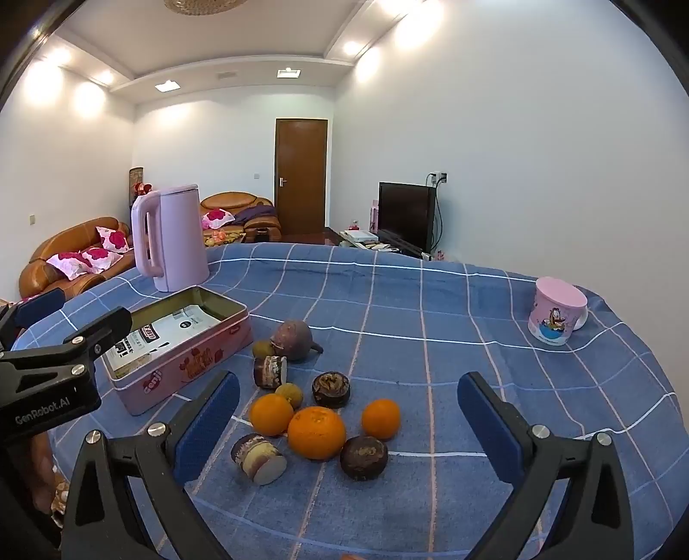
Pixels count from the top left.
distant one of the surface at 493,132, the surface at 220,122 ... the surface at 220,122
the surface at 302,93 distance from the surface at 493,132 ... 376 centimeters
the surface at 419,114 depth ... 167 centimeters
the surface at 376,269 or the surface at 403,73 nearer camera ... the surface at 376,269
the surface at 372,101 depth estimate ... 237 centimeters
the surface at 302,93 camera range ... 344 centimeters
